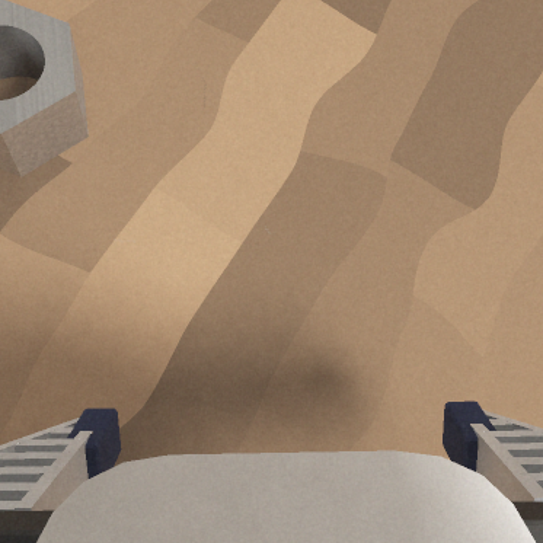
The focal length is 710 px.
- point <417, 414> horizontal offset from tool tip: 0.036 meters right
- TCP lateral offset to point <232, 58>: 0.014 meters left
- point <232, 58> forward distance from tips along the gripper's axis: 0.093 meters
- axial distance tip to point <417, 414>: 0.029 meters
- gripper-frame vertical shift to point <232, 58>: 0.080 meters up
